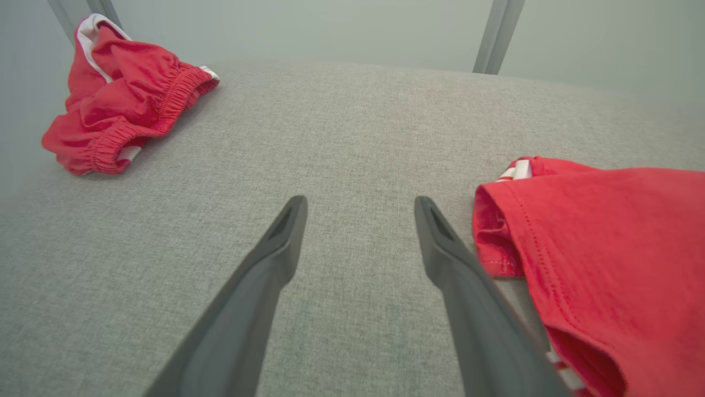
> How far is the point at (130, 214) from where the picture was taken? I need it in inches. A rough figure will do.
Close to 7 in.
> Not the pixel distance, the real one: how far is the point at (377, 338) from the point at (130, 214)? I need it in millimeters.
Just about 172 mm.
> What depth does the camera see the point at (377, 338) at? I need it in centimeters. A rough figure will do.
Somewhere near 13 cm.
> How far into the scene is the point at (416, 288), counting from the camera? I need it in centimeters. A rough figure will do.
Roughly 14 cm from the viewpoint.
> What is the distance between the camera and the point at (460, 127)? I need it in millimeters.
About 246 mm.
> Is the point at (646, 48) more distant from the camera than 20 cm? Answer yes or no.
yes
